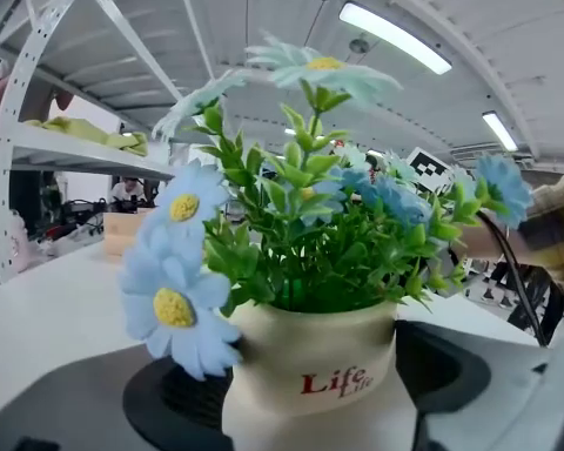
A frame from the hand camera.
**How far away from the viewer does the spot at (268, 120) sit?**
4.36 m from the camera.

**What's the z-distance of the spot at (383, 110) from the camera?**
About 2.69 m from the camera.

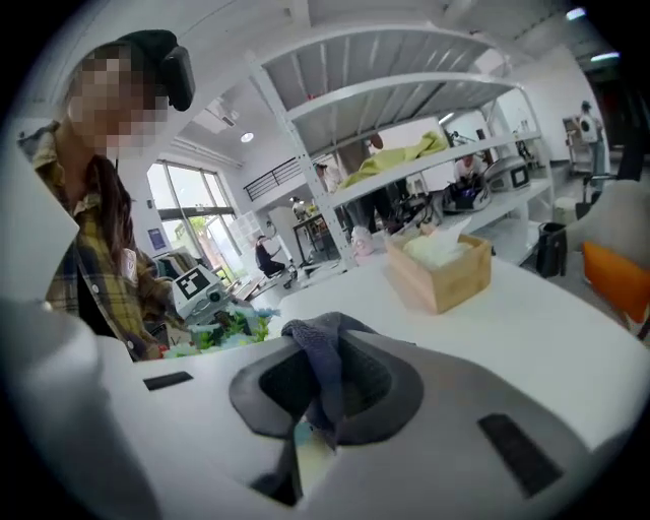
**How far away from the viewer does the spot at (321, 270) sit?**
2.16 m from the camera.

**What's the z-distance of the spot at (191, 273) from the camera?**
About 0.25 m from the camera.

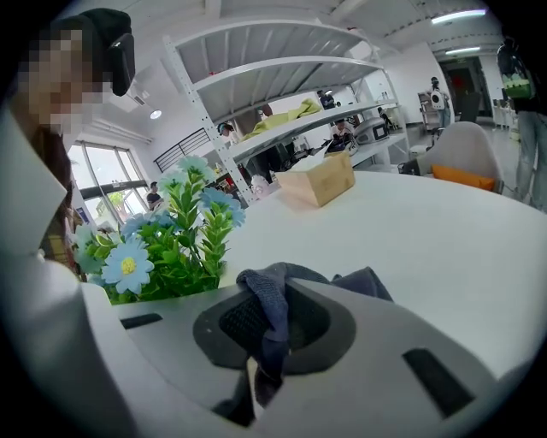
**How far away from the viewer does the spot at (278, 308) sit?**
0.08 m from the camera.

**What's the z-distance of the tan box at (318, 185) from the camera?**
About 0.25 m from the camera.

